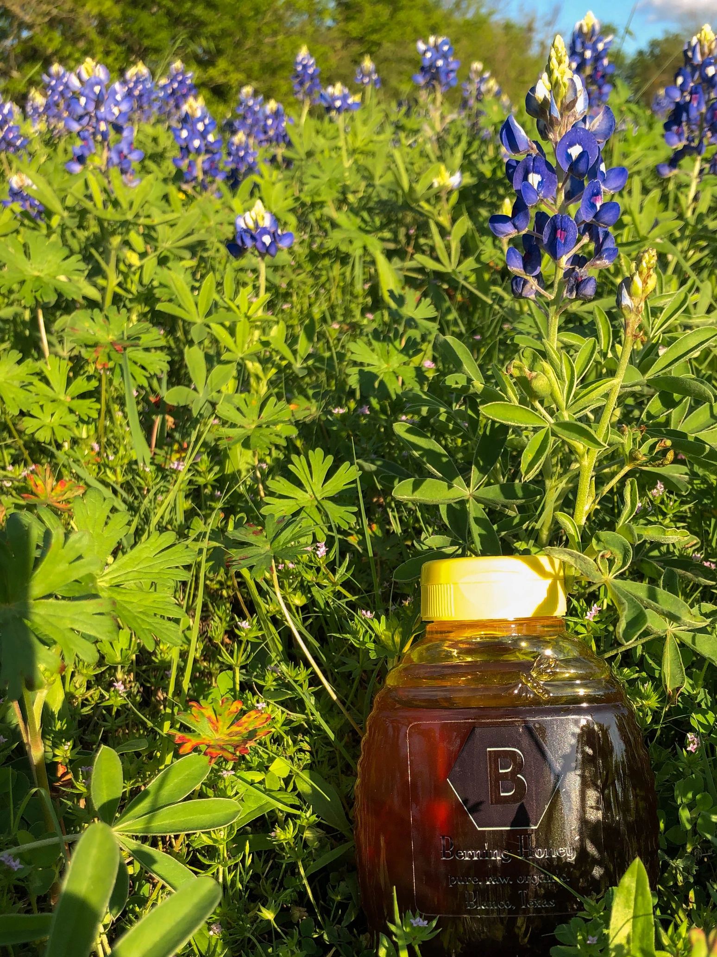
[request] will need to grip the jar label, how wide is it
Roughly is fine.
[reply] 0.06 metres
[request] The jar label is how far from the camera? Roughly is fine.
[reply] 0.38 metres
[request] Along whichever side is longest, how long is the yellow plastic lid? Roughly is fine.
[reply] 0.04 metres
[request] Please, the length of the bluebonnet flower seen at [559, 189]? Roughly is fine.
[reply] 0.09 metres
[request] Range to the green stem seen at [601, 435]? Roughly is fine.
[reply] 0.43 metres
